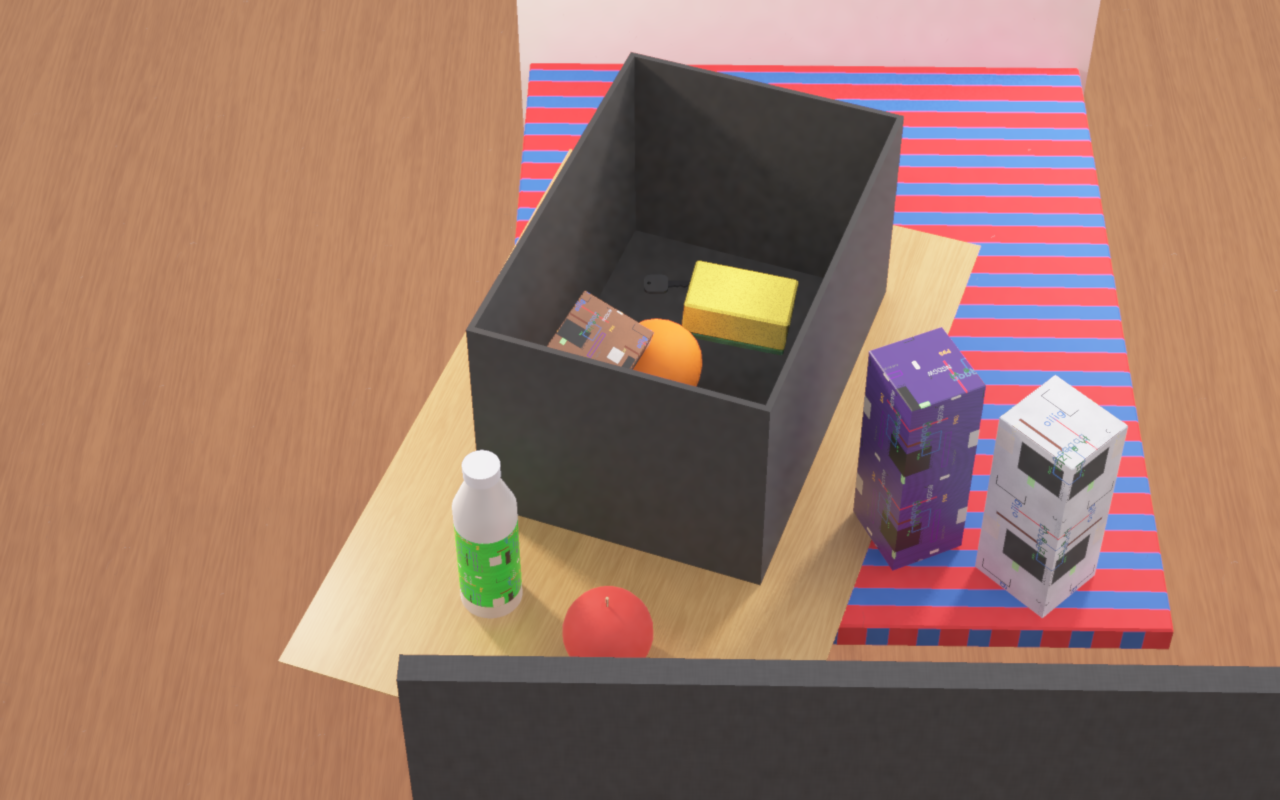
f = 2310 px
the sponge at (739, 307) to the bottle at (487, 539) straight line (m) = 0.3
Euclidean point (1218, 658)–point (1096, 503) (m) = 1.0
measured depth of the box at (917, 447) (m) = 1.9
line length the box at (917, 447) to point (935, 338) (m) = 0.1
the bottle at (487, 539) distance from viewpoint (m) = 1.9
camera range to point (631, 530) (m) = 2.0
depth to the sponge at (739, 307) (m) = 2.0
